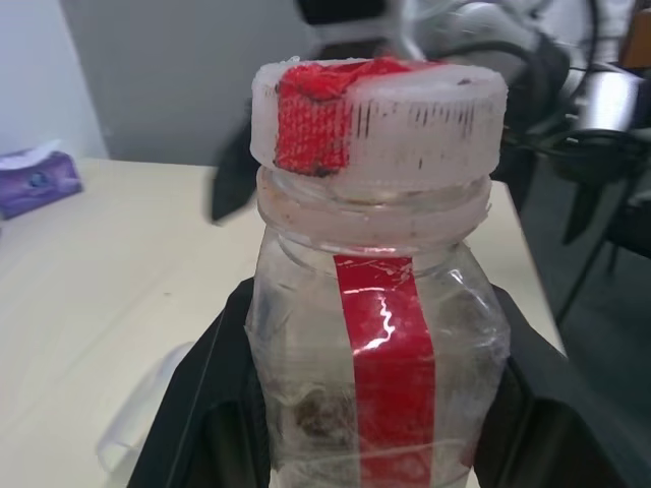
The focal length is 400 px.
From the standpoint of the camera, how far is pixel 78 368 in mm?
316

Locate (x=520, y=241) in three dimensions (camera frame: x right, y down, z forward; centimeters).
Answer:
(21.6, -0.4, 44.8)

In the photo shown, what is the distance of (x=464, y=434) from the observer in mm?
65

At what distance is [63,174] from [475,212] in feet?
2.226

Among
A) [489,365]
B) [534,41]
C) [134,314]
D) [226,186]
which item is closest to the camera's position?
[489,365]

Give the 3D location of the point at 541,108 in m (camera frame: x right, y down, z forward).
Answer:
(0.143, -0.092, 0.266)

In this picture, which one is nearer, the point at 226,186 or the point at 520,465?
the point at 520,465

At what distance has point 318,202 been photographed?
0.199ft

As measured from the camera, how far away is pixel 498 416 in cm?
6.3

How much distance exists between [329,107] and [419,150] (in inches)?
0.56

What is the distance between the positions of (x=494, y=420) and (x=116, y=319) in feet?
1.230

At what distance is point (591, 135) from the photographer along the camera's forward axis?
0.275 metres

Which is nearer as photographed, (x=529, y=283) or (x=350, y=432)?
(x=350, y=432)

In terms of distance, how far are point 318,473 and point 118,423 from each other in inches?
10.10

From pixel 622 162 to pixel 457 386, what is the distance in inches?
11.88

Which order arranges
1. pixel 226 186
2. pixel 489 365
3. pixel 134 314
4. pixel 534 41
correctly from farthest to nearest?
pixel 134 314 > pixel 534 41 > pixel 226 186 > pixel 489 365

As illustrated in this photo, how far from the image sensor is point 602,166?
28.6cm

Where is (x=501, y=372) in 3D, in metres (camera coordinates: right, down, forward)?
(0.027, 0.020, 0.063)

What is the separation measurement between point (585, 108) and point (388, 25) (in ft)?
0.582

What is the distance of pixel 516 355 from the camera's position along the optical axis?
0.062 m

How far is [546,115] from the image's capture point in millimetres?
270

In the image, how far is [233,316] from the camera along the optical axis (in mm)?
73

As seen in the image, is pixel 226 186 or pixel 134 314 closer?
pixel 226 186
